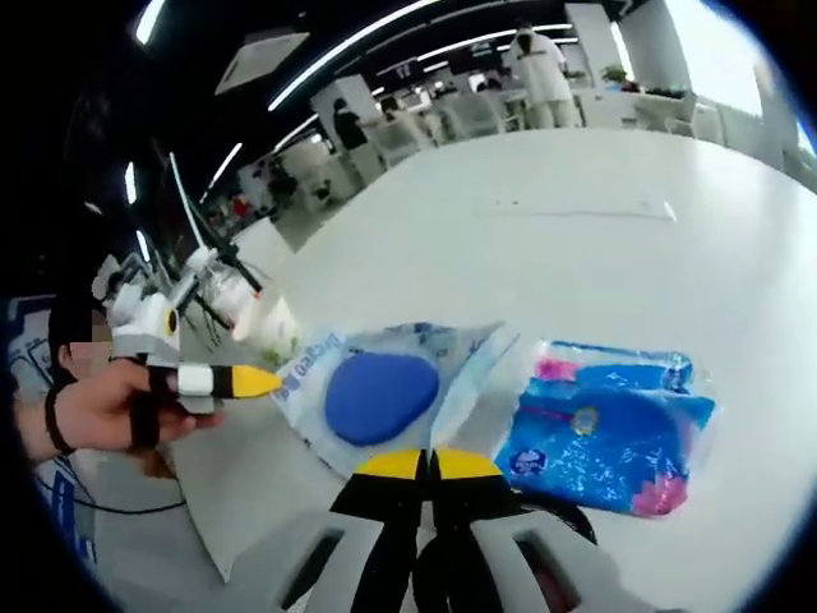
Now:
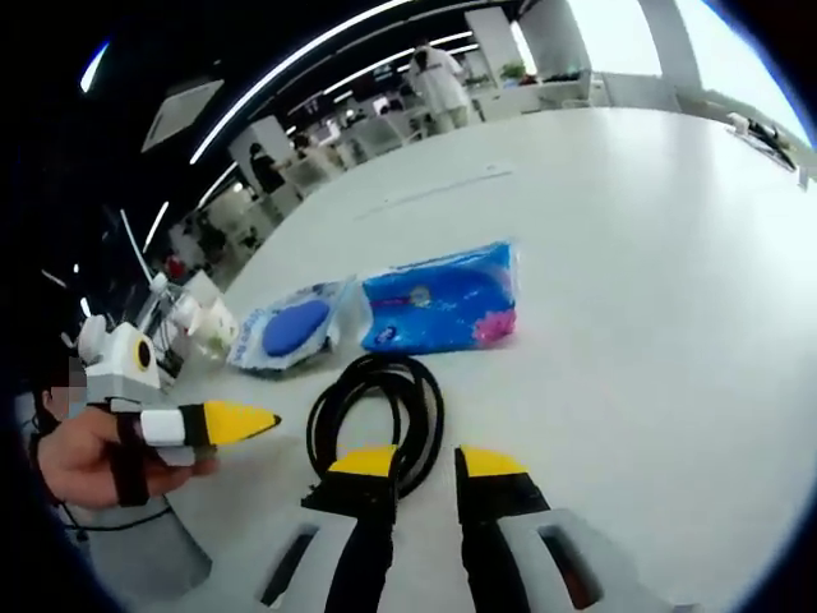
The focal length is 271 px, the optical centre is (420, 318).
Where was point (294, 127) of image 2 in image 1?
[382, 88]
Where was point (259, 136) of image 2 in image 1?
[344, 92]
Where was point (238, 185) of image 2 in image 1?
[316, 137]
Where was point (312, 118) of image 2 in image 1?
[401, 82]
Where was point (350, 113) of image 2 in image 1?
[439, 84]
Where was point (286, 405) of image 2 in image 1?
hidden
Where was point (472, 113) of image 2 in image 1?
[574, 109]
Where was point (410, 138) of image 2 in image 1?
[505, 122]
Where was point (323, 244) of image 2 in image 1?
[422, 243]
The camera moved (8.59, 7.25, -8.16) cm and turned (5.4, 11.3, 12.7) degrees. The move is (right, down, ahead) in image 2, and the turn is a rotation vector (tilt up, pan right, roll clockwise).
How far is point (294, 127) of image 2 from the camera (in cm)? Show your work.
Match in image 1: (382, 88)
Lens distortion: too large to triangulate
Estimated depth ≈ 272.7 cm
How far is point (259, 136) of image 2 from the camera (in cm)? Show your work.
Match in image 1: (344, 92)
Lens distortion: too large to triangulate
Estimated depth ≈ 285.9 cm
